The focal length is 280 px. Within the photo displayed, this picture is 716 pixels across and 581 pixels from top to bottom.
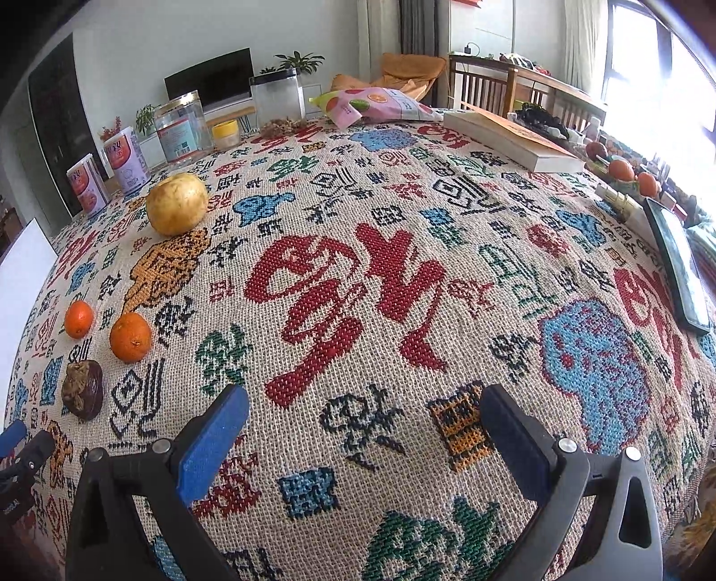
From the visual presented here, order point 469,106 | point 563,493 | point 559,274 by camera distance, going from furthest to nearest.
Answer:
1. point 469,106
2. point 559,274
3. point 563,493

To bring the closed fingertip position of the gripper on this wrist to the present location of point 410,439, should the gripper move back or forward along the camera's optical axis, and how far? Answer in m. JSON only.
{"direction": "back", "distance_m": 0.024}

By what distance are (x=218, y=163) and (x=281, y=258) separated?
0.28 metres

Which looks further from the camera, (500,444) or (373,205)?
(373,205)

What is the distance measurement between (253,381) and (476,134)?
41.6 cm

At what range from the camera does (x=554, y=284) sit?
15.1 centimetres

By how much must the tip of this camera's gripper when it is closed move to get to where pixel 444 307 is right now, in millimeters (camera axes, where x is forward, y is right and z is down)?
(16, 44, -37)

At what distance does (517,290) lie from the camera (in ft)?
0.49

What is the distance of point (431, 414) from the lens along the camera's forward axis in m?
0.11

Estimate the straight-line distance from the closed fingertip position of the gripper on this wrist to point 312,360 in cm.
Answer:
2.7

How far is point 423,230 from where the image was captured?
0.616 ft

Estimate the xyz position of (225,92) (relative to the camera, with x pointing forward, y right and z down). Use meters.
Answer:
(1.777, -1.295, -2.049)

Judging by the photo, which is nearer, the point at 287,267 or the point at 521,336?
the point at 521,336

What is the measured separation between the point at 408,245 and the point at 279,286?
3.47 inches

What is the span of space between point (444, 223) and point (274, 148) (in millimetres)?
288

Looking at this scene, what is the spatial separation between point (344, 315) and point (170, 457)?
4.26 inches

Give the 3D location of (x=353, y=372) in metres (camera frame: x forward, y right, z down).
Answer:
(0.126, -0.004, 0.030)

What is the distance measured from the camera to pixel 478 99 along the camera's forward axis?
1469 millimetres

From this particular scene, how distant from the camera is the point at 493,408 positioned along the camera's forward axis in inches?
3.65

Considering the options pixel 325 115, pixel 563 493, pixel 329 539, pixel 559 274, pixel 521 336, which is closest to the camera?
pixel 563 493

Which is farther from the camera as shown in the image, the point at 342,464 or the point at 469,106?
the point at 469,106

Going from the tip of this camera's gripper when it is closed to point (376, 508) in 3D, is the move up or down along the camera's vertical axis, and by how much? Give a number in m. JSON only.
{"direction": "down", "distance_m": 0.042}

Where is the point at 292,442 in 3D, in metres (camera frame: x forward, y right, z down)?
(0.106, -0.030, 0.058)

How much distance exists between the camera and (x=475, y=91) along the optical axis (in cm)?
144.8

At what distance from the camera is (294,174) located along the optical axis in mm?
262

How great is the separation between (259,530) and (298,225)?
19.1 cm

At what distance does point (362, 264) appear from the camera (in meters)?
0.17
